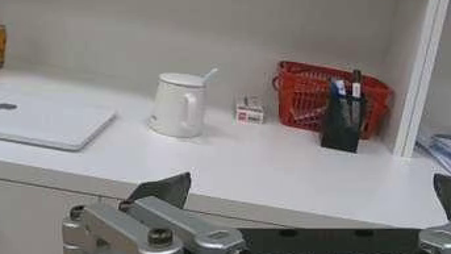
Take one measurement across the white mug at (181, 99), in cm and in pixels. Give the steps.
True size ≈ 8.5 cm
Opposite edges: (155, 94), (204, 105)
Size in the image = √((204 - 155)² + (105 - 94)²) = 50 px
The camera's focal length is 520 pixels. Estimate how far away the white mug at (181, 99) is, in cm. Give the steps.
Distance = focal length · true size / size in the image = 520 · 8.5 / 50 = 88.4 cm
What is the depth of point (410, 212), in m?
0.758
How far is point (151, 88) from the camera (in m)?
1.181
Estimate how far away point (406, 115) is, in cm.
102.2
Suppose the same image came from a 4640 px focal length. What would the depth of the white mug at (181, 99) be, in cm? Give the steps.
Distance = focal length · true size / size in the image = 4640 · 8.5 / 50 = 788.8 cm
